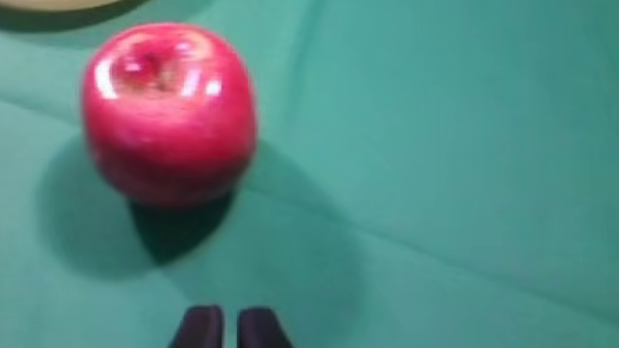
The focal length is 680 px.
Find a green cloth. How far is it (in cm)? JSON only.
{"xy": [445, 13], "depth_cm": 37.9}
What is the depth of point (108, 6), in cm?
38.7
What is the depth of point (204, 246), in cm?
30.9
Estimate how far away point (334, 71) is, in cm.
35.9
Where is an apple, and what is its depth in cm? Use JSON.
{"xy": [168, 107], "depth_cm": 26.6}
